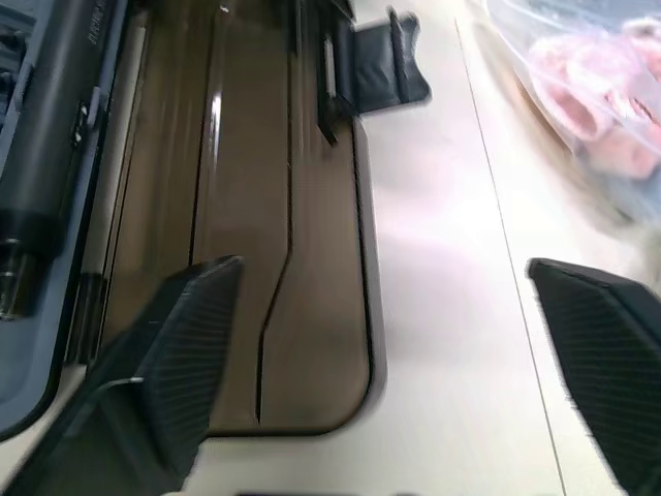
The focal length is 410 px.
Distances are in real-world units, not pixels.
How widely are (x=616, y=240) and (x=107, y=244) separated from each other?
0.334 metres

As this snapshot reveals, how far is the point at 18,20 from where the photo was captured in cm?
15.1

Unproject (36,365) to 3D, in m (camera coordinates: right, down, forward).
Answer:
(-0.085, 0.035, 0.118)

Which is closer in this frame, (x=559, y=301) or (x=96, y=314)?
(x=559, y=301)

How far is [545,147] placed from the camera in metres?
0.313

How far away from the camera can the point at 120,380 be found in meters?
0.058

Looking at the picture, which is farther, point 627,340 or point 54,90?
point 54,90

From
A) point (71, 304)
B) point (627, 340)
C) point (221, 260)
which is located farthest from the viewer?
point (71, 304)

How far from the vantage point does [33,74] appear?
0.465 ft

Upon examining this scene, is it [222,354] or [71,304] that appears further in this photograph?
[71,304]

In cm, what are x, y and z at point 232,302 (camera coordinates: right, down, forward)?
(-2.2, 1.3, 9.7)

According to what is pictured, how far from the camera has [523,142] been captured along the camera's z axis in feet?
1.012

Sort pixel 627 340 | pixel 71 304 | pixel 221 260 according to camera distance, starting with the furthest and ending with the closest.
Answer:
1. pixel 71 304
2. pixel 221 260
3. pixel 627 340

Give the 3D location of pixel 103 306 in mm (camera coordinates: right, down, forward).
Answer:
(-74, 20, 135)

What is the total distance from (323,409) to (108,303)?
0.080 metres

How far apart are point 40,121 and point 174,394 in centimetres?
12.1

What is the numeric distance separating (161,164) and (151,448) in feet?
0.392

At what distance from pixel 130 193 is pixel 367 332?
102mm

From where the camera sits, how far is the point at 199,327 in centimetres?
7.5

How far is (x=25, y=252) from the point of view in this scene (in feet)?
0.401

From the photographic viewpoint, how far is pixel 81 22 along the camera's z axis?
0.519ft

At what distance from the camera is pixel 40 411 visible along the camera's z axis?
0.117m

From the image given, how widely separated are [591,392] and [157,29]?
7.98 inches
